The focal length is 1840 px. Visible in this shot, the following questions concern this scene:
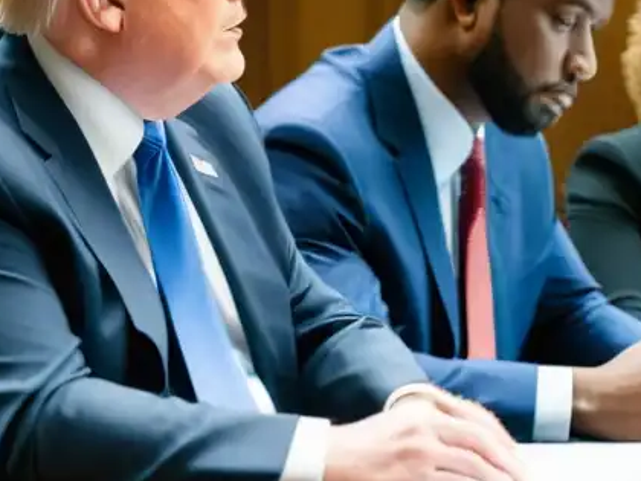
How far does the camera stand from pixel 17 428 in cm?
159

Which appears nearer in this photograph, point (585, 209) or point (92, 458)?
point (92, 458)

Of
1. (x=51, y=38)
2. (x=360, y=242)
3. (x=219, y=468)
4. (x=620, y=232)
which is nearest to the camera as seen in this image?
(x=219, y=468)

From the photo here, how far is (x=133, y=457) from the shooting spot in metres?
1.57

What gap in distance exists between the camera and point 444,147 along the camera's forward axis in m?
2.67

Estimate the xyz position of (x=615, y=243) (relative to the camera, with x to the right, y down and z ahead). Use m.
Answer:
(0.50, 0.00, 3.09)

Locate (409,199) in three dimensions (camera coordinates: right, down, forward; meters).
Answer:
(0.12, -0.06, 2.57)

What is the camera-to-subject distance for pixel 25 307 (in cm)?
163

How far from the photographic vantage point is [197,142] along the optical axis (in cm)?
207

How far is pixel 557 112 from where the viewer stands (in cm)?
270

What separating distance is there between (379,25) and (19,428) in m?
4.45

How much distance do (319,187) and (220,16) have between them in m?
0.65

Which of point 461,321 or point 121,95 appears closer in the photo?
point 121,95

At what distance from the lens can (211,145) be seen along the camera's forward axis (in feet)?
6.88

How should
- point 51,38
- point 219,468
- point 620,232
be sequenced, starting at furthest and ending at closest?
point 620,232 > point 51,38 > point 219,468

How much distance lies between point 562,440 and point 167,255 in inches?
21.2

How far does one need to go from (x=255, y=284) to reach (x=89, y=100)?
30 centimetres

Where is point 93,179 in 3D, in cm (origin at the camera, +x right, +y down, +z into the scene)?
(-22, -6, 177)

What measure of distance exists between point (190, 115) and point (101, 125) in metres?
0.29

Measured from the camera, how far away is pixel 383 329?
2.07m

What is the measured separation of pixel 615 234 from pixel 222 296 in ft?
4.13

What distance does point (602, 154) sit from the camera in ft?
10.4
